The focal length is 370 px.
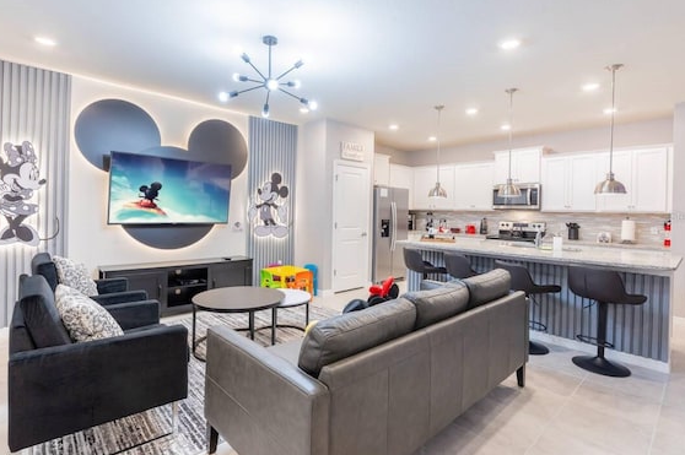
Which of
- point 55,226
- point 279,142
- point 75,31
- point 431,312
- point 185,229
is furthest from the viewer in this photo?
point 279,142

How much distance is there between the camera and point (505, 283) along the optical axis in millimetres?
2762

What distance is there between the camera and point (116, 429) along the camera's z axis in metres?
2.23

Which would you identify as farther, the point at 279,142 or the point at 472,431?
the point at 279,142

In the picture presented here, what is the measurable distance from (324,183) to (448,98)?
84.3 inches

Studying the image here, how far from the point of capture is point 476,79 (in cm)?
387

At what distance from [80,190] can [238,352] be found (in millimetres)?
3570

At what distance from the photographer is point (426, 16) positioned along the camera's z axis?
2.65 meters

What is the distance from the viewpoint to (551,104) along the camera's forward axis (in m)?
4.70

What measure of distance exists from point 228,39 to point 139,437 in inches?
116

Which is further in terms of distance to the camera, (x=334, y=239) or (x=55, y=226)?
(x=334, y=239)

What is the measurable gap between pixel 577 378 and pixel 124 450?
326 cm

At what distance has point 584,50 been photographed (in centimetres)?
314

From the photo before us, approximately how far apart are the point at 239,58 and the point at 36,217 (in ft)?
8.99

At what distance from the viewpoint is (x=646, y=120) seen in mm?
5425

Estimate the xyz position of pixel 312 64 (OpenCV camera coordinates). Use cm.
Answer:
(-30, -159, 356)

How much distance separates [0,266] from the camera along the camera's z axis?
367 cm

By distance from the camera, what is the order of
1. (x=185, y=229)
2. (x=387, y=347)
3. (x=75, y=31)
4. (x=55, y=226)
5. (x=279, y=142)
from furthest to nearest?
(x=279, y=142) > (x=185, y=229) > (x=55, y=226) > (x=75, y=31) > (x=387, y=347)

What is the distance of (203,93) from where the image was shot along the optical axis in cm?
450

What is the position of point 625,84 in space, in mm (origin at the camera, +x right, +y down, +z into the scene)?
(2996, -1525, 3919)

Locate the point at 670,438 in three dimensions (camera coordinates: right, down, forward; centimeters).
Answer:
(196, 126, 228)

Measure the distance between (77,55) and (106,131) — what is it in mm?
1021

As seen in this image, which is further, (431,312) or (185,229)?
(185,229)
